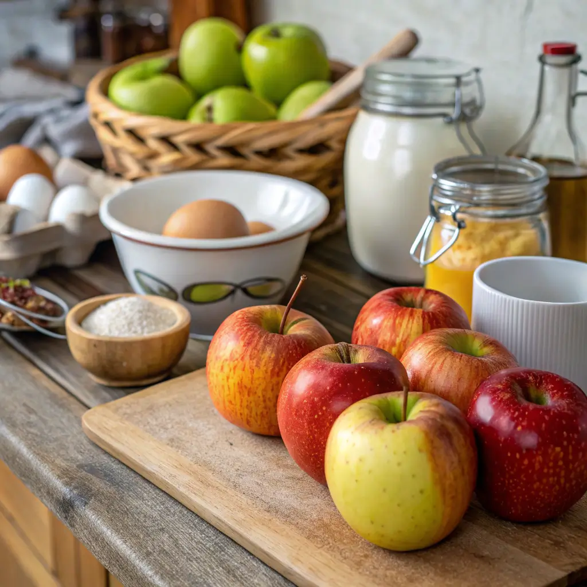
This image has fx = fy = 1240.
Query: The white ceramic bowl at (214,258) nearer to the lens than the green apple at (400,469)? Return JSON.
Result: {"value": false}
Query: Which is the far one, the glass jar with yellow contents at (480,220) or the red apple at (259,362)? Return JSON.
Result: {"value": "glass jar with yellow contents"}
Query: Tell me the distance from the viewpoint to the glass jar with milk at (404,154). In cm, please. Return JSON.
Result: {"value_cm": 95.0}
